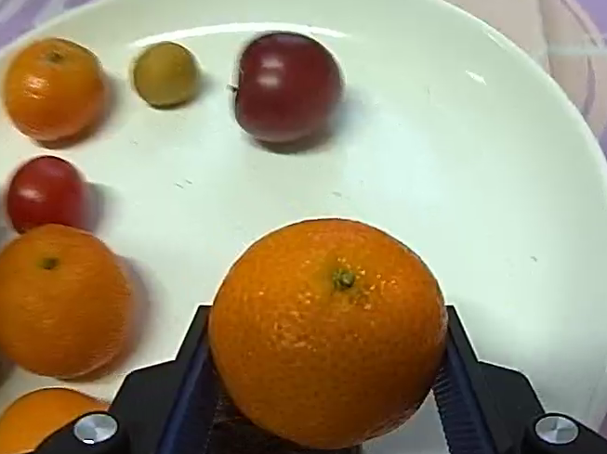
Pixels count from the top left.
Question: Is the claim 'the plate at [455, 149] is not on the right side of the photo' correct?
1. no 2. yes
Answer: 1

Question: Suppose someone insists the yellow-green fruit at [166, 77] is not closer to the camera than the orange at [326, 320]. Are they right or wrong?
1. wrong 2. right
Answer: 2

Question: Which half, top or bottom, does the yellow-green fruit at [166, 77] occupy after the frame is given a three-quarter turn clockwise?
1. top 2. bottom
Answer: 2

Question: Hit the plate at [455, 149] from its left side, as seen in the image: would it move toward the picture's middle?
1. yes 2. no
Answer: 2

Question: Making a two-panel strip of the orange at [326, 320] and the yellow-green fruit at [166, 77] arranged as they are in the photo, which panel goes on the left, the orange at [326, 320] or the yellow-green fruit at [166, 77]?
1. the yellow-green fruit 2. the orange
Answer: 1

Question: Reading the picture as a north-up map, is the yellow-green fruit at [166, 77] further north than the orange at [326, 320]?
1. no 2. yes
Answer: 2

